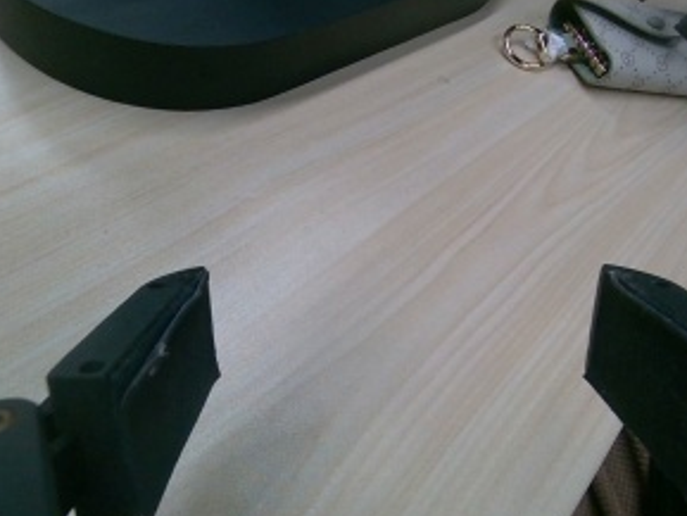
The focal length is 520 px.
How far into the scene is pixel (678, 39), counting from the camera? No need to be exact.
I'd estimate 29 centimetres.
From the viewpoint of this shot, is pixel (319, 467) under 23 centimetres away?
Yes.
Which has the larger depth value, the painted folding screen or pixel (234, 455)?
No painted folding screen in view, so I can't say.
Locate the pouch with one point.
(654, 55)
